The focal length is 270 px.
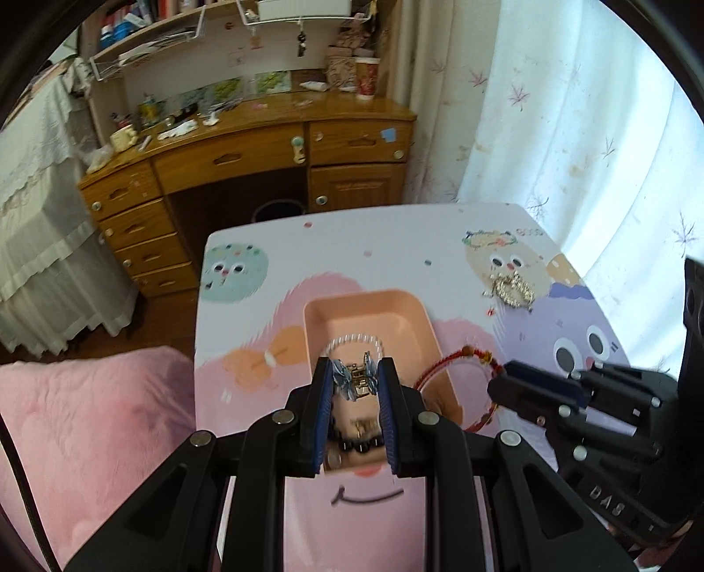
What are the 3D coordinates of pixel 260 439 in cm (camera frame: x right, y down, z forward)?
(-2.6, 4.0, 6.7)

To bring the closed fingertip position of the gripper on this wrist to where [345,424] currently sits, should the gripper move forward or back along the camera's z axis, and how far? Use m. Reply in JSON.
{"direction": "forward", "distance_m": 0.118}

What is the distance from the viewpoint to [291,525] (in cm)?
18.5

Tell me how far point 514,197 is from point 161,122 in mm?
1325

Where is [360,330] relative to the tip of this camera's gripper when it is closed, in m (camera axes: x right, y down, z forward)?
(0.012, 0.003, 0.185)

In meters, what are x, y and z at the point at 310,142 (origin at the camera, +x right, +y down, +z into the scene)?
(-0.120, -0.466, 0.706)

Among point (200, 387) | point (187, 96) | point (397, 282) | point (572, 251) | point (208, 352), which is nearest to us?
point (200, 387)

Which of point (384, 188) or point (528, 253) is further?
point (384, 188)

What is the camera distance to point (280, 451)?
0.221 feet

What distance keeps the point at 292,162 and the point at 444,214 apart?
51.9 cm

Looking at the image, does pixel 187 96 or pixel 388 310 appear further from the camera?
pixel 187 96

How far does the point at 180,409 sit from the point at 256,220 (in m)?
0.914

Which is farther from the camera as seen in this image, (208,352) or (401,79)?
(401,79)

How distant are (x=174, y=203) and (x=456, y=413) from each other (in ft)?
3.224

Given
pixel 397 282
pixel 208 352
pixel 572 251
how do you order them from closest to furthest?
1. pixel 208 352
2. pixel 397 282
3. pixel 572 251

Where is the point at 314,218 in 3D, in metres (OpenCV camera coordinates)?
(-0.061, -0.135, 0.441)

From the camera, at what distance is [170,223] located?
775 millimetres

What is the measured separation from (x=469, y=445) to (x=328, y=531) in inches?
8.51

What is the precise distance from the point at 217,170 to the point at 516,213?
0.827m

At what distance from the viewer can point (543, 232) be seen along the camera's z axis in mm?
470

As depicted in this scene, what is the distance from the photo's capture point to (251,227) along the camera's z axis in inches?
16.66

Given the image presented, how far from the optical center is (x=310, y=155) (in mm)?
743

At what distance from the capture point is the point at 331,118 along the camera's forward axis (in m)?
0.657

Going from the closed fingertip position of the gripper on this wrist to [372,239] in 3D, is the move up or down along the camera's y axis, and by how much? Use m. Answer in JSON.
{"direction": "up", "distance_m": 0.127}

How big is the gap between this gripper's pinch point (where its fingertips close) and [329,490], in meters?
0.169

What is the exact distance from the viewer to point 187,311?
1.045 metres

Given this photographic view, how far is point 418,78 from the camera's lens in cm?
63.2
